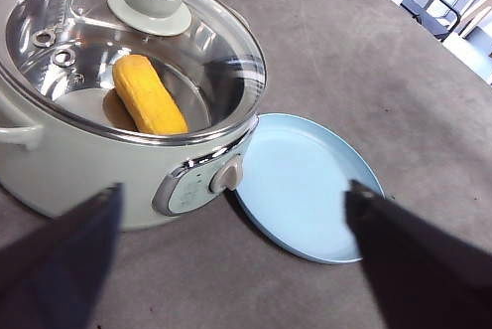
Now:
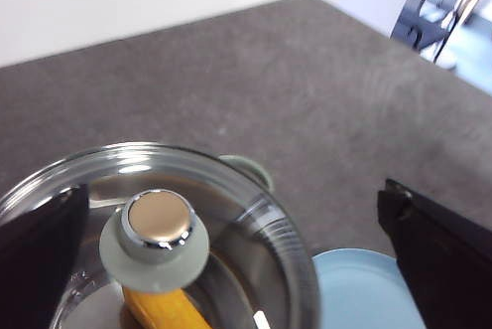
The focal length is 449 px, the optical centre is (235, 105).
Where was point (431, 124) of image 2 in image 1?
[401, 67]
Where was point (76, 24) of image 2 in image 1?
out of view
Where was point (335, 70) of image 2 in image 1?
[329, 6]
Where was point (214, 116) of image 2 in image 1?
hidden
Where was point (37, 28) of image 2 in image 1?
out of view
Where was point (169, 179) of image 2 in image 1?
hidden
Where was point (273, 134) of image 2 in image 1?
[260, 34]
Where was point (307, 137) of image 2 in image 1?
[289, 44]
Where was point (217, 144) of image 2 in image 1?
hidden
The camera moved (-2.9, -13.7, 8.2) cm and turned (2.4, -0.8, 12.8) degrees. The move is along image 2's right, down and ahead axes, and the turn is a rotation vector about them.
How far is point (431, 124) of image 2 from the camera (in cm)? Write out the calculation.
In image 1: (401, 67)
Lens distortion: small
Without the rotation = (401, 67) rotated by (-2.4, 0.8, -12.8) degrees = (397, 49)
Disparity in y = 49 - 124 = -75 px
Pixels from centre = 49 - 105 = -56 px
Depth = (focal length * move down - pixels from centre * move ahead) / disparity = (449 * (-13.7) - (-56) * 8.2) / (-75) = (-6151.3 - (-459.2)) / (-75) = -5692.1 / (-75) = 75.9 cm
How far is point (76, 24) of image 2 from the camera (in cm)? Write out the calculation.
In image 1: out of view, so can't triangulate
Depth by eye ≈ 72.9 cm
